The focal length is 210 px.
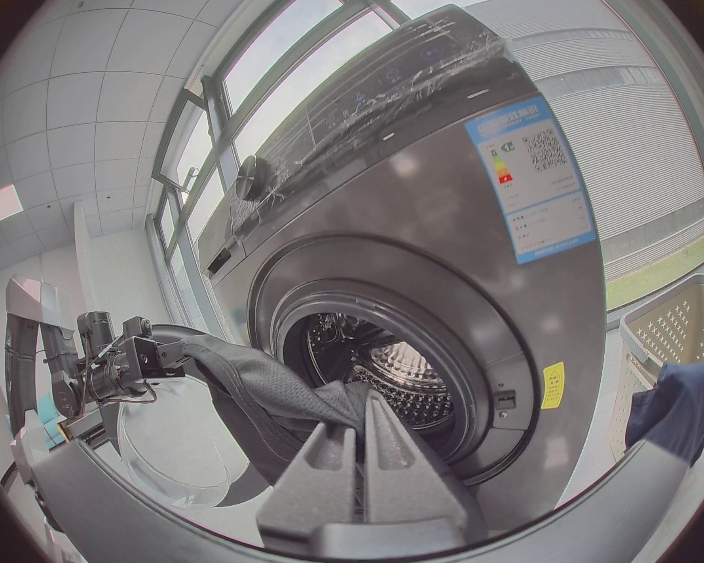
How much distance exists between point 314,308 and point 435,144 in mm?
210

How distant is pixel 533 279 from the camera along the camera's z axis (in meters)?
0.120

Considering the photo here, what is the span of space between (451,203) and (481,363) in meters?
0.146

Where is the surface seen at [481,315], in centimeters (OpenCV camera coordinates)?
(10.7, 2.9, 15.3)

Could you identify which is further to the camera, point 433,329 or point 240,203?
point 240,203

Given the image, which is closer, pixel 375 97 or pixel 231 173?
pixel 375 97

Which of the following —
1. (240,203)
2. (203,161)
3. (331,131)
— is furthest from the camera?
(203,161)

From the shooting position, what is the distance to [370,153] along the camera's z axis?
15.5 cm

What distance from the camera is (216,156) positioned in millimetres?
1291

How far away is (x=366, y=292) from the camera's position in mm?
211

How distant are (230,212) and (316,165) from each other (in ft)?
0.613

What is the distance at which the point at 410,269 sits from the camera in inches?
6.89

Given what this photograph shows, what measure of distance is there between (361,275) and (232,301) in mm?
291

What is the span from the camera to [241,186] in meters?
0.234

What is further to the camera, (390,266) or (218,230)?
(218,230)

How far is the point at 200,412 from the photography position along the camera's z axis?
0.278m

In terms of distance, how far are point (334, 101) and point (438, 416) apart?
479 mm

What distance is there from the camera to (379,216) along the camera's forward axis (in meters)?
0.171

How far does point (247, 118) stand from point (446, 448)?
1.979 m

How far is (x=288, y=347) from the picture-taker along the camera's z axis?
1.091 feet

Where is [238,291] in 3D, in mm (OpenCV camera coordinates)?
(-204, 19, 341)

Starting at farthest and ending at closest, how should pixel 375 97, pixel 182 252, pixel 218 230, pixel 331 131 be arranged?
pixel 182 252 → pixel 218 230 → pixel 331 131 → pixel 375 97

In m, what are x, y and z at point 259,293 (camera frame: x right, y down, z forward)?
(-0.148, 0.019, 0.315)
